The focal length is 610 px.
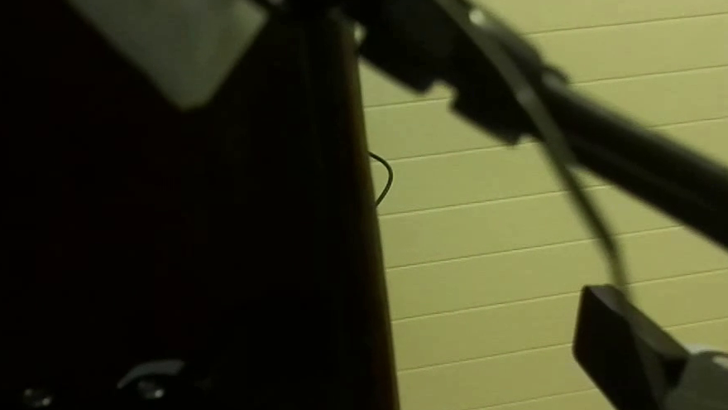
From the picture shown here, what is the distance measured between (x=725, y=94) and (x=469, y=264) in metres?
0.490

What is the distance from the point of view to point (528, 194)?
3.184ft

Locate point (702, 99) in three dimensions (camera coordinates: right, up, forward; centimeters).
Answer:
(52.8, 16.4, 102.1)

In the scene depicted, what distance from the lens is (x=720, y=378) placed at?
4.64 inches

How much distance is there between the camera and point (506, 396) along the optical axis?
0.983 m

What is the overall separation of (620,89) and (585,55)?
7.7cm

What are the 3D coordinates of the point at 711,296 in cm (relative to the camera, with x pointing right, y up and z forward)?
(56.0, -15.0, 104.4)

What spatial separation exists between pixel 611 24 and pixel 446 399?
63.2 cm

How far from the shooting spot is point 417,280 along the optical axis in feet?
3.082

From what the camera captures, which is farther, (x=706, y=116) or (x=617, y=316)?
(x=706, y=116)

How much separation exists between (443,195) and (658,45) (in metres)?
0.412

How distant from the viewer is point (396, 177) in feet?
3.021

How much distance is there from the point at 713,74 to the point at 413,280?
575 millimetres

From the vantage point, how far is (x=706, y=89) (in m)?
1.022

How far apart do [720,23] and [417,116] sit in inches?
19.87

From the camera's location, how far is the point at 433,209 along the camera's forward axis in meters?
0.937

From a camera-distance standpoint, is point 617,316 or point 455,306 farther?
point 455,306

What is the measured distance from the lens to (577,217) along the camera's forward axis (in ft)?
3.253

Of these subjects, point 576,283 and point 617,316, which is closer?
point 617,316

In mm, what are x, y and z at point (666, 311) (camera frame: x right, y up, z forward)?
(484, -174, 1029)

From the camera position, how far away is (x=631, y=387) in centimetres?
14.0
